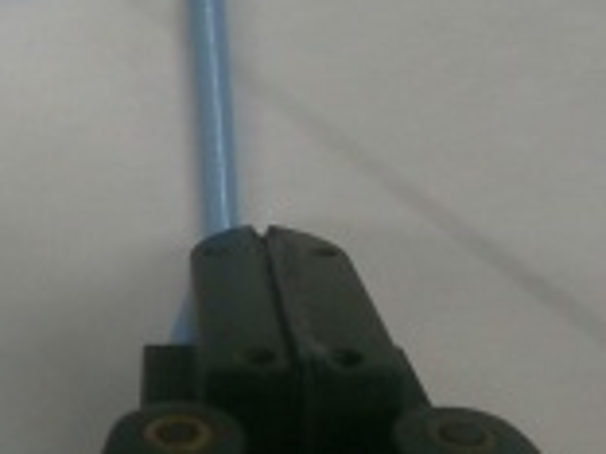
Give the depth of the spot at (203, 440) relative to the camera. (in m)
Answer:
0.066 m
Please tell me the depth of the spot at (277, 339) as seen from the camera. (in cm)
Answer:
7.6 cm
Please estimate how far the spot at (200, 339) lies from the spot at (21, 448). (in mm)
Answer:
47 mm
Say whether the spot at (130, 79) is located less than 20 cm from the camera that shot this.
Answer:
Yes
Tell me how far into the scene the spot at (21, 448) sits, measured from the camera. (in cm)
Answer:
10.8 cm
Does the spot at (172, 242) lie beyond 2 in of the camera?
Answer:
Yes
